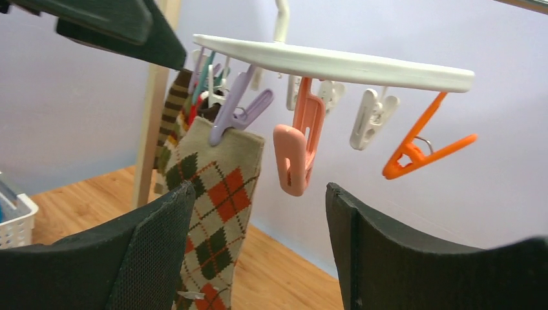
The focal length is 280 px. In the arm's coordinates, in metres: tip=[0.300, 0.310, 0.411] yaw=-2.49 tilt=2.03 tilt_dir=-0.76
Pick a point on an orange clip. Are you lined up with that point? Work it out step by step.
Orange clip: pixel (293, 148)
Where the gripper would land, going straight down: (260, 189)
Gap right in the image ~ 0.011 m
Gap up in the image ~ 0.004 m
Image right, in the arm's axes = (cos(yaw), sin(yaw)) = (cos(-2.49), sin(-2.49)) = (-0.795, -0.606)
Image up, in the arm's axes = (-sin(yaw), cos(yaw)) = (0.606, -0.795)
Move = gap right * image right + gap up * image up = 0.011 * (-0.795, -0.606) + 0.004 * (0.606, -0.795) = (-0.006, -0.010) m
Goal = tip + move = (0.300, 0.310) + (-0.006, -0.010) = (0.294, 0.300) m
Distance to move = sqrt((-0.006)**2 + (-0.010)**2) = 0.012 m
Lined up (within 0.02 m)? 0.012 < 0.02, so yes
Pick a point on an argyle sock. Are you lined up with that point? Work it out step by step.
Argyle sock: pixel (221, 181)
Where the gripper would land, going straight down: (260, 189)
Gap right in the image ~ -0.023 m
Gap up in the image ~ 0.068 m
Image right, in the arm's axes = (cos(yaw), sin(yaw)) = (cos(-2.49), sin(-2.49)) = (-0.795, -0.606)
Image up, in the arm's axes = (-sin(yaw), cos(yaw)) = (0.606, -0.795)
Move = gap right * image right + gap up * image up = -0.023 * (-0.795, -0.606) + 0.068 * (0.606, -0.795) = (0.059, -0.040) m
Goal = tip + move = (0.300, 0.310) + (0.059, -0.040) = (0.359, 0.270) m
Distance to move = sqrt(0.059**2 + (-0.040)**2) = 0.071 m
Lined up (within 0.02 m)? 0.071 >= 0.02, so no
